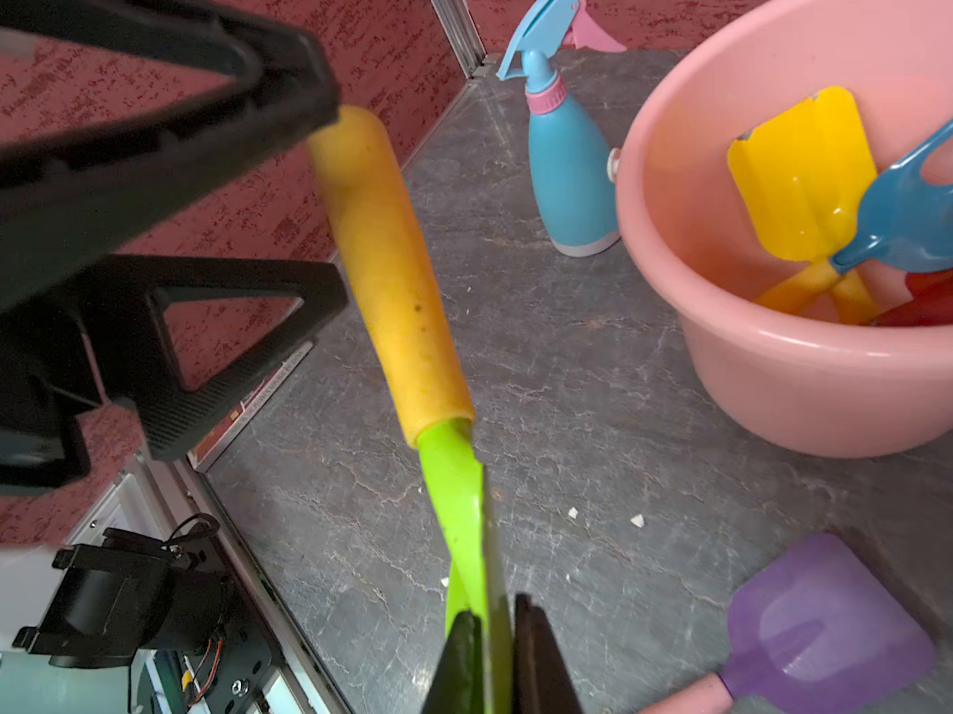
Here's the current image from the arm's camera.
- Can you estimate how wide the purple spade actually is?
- About 8.8 cm.
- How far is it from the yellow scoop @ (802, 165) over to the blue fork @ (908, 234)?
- About 7.1 cm.
